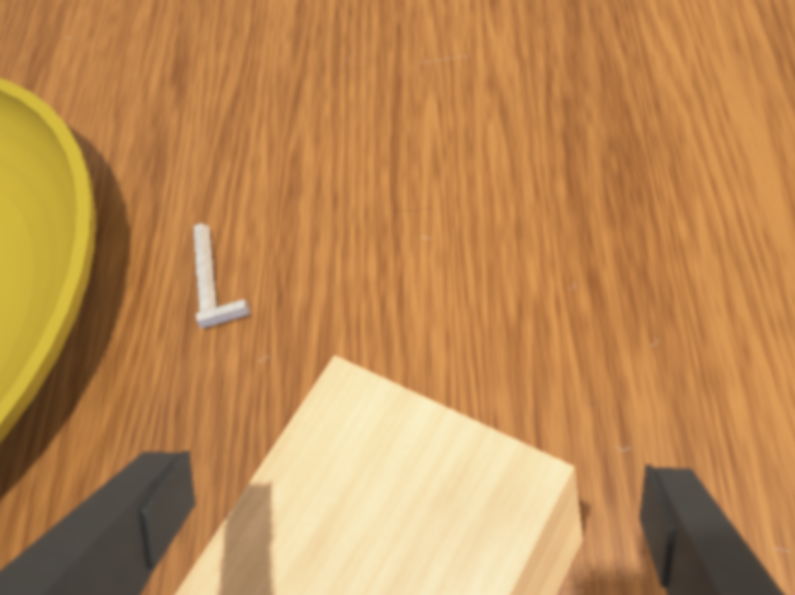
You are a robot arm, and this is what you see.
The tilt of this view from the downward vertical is 34 degrees.
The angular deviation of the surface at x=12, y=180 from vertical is 70 degrees.
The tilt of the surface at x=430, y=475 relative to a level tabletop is 0 degrees.
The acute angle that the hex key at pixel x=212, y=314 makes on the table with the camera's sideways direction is 79 degrees.
